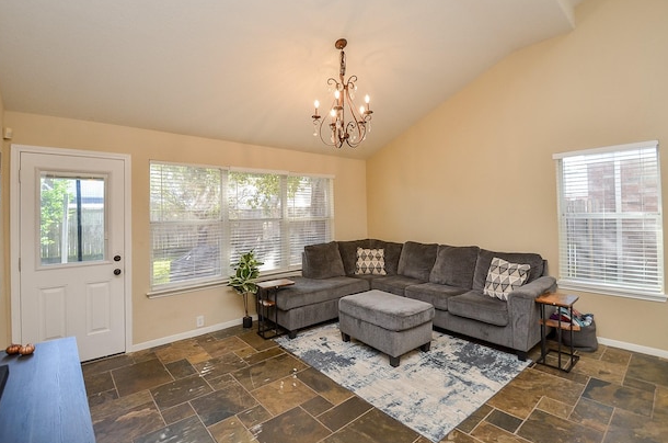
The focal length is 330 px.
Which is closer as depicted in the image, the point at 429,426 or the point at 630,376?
the point at 429,426

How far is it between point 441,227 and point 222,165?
312 centimetres

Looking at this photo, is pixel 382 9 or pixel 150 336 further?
pixel 150 336

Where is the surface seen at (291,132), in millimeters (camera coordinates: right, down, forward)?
(-560, -1194, 4338)

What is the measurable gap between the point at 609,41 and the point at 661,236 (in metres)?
1.94

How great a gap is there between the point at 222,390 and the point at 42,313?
6.30ft

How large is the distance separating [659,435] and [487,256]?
2140mm

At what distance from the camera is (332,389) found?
2668 millimetres

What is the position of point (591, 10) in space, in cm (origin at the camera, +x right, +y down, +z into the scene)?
(261, -213, 322)

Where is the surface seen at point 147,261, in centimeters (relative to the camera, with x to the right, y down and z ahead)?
(-205, 44, 361)

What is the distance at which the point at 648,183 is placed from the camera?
118 inches

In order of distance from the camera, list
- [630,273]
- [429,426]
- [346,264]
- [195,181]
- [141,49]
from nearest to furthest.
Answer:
[429,426]
[141,49]
[630,273]
[195,181]
[346,264]

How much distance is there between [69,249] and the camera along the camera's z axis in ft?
10.5

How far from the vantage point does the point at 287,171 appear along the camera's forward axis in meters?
4.72

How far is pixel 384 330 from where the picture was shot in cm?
309

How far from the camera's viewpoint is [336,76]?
355 cm

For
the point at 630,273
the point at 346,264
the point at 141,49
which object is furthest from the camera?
the point at 346,264

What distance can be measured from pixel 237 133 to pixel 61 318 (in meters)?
2.62

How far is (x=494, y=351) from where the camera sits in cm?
327

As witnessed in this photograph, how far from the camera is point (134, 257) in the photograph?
11.6ft

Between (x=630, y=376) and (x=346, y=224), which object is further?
(x=346, y=224)

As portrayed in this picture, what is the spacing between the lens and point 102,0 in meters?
2.21

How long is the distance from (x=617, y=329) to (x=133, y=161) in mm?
5282
